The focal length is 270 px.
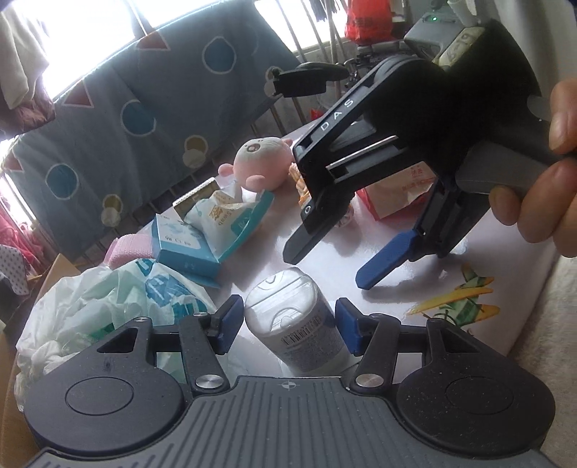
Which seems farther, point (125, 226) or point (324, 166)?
point (125, 226)

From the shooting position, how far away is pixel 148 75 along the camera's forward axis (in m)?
1.032

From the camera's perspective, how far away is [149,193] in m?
1.326

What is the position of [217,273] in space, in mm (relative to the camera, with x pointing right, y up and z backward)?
(-80, -39, -300)

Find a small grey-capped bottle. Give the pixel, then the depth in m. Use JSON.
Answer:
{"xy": [295, 323], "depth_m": 0.126}

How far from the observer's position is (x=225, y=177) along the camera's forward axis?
418mm

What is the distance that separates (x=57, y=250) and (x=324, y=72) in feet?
5.689

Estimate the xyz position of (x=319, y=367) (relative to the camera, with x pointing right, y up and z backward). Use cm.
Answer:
(1.8, -7.4, -14.3)

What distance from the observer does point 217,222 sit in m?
0.303

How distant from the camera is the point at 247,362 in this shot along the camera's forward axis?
0.195 m

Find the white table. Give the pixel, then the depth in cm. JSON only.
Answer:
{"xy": [432, 284], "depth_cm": 17.3}

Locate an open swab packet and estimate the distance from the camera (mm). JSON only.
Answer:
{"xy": [226, 223], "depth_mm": 300}

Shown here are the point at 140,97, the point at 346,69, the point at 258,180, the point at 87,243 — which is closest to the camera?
the point at 258,180

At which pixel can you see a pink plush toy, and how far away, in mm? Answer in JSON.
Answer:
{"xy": [262, 166], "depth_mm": 348}

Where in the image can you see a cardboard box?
(50, 277)

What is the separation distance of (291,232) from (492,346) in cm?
23.2

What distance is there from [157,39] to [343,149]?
143.9 cm

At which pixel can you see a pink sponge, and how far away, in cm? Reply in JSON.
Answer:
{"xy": [121, 248], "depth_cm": 26.9}

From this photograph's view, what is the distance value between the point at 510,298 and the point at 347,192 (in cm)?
14.0

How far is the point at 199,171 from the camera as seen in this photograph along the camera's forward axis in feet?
4.730

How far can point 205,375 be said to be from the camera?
6.4 cm

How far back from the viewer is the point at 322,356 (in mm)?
141

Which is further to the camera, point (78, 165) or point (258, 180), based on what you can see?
point (78, 165)
